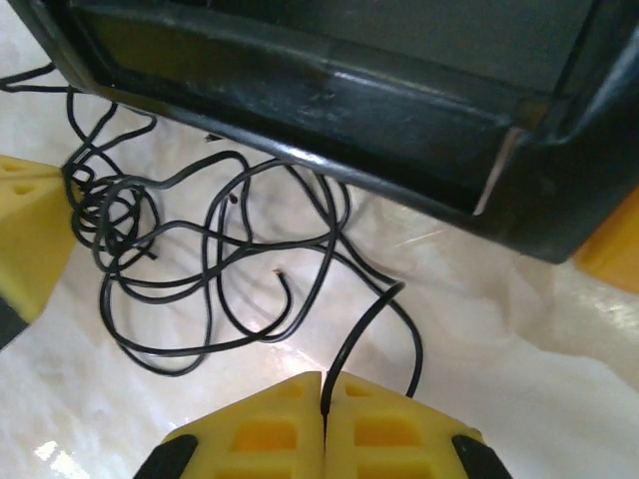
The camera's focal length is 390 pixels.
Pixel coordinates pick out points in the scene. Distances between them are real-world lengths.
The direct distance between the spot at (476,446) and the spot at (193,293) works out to 3.8 inches.
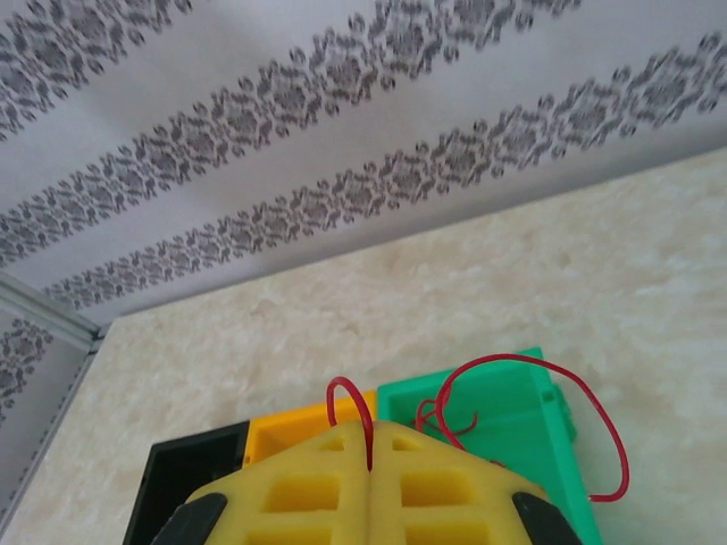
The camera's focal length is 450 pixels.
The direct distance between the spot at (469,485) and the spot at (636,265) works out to 14.6 inches.
